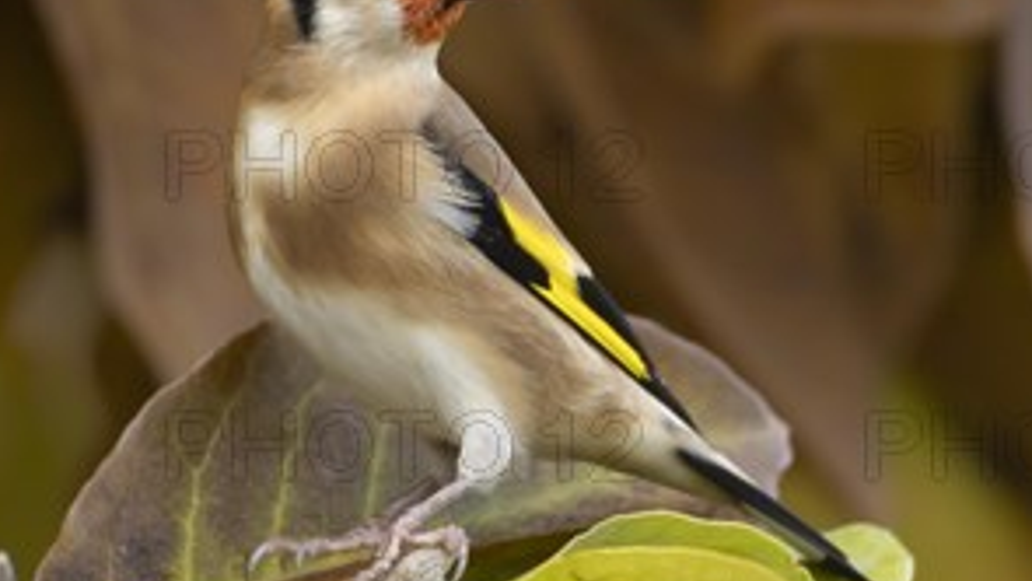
how far away is the leaf at <302, 484> from the camera in this shot
Round it.
About 71 cm from the camera.
